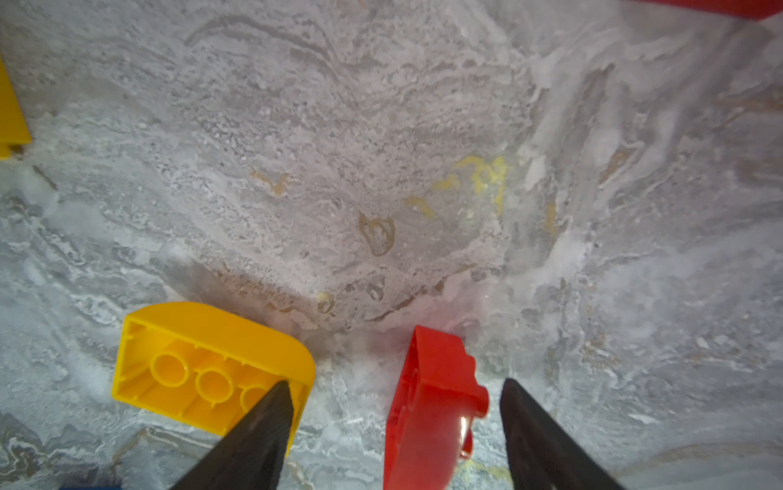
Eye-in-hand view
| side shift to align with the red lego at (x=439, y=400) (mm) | right by 14 |
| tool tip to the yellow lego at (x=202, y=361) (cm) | 7 |
